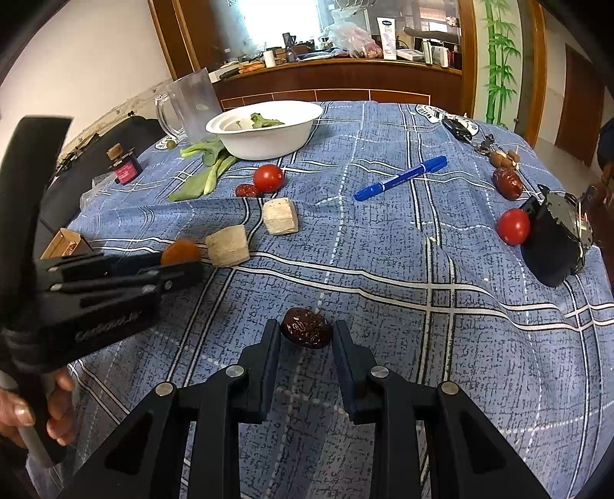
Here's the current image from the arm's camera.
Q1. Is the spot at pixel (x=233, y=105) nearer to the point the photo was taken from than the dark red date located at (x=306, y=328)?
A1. Nope.

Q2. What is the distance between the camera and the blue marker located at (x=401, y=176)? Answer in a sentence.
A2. Relative to the camera, the blue marker located at (x=401, y=176) sits at a depth of 20.5 centimetres.

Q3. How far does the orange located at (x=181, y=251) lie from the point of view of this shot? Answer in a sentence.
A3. The orange located at (x=181, y=251) is at a depth of 15.9 centimetres.

